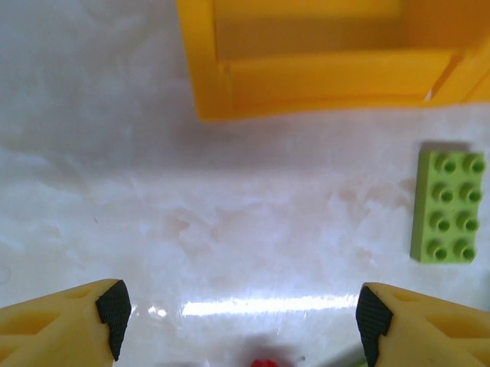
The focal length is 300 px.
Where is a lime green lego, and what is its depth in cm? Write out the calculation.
Position in the image: (449, 205)
Endpoints: (443, 263), (453, 149)
Size in pixels = √((453 − 443)² + (263 − 149)²) = 114 px
True size ≈ 6.3 cm
Distance from the camera = focal length × true size / size in pixels = 300 × 6.3 / 114 = 16.6 cm
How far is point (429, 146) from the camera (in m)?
0.17
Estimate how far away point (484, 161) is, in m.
0.16
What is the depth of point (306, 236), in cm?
17.1
